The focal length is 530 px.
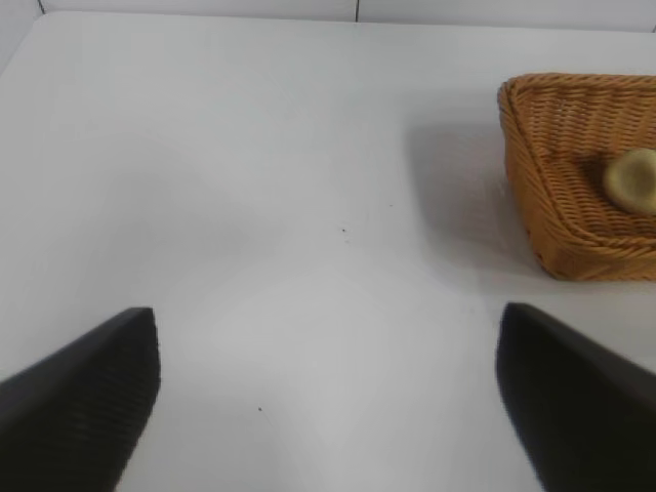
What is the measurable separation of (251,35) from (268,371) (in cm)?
42.7

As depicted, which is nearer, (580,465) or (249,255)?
(580,465)

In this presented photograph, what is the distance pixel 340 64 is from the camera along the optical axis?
2.006ft

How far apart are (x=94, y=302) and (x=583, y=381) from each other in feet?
1.264

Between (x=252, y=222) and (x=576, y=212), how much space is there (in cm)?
28.3

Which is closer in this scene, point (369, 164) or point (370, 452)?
point (370, 452)

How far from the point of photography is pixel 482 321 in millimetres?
411

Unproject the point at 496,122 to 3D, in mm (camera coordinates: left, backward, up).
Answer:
(-171, -561, 116)

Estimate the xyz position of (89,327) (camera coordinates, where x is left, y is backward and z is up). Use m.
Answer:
(0.178, -0.389, -0.069)

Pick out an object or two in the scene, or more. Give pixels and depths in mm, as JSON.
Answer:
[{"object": "pastry", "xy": [632, 180], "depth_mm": 461}, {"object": "basket", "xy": [574, 174], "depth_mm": 495}]

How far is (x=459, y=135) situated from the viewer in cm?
54.5

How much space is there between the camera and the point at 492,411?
0.366 m

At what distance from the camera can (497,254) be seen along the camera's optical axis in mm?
452

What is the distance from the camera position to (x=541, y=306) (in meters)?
0.420

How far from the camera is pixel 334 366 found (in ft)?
1.247

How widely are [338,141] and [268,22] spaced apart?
0.228 meters

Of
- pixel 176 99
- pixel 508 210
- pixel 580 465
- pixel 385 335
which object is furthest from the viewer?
pixel 176 99

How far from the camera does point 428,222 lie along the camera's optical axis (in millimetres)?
470
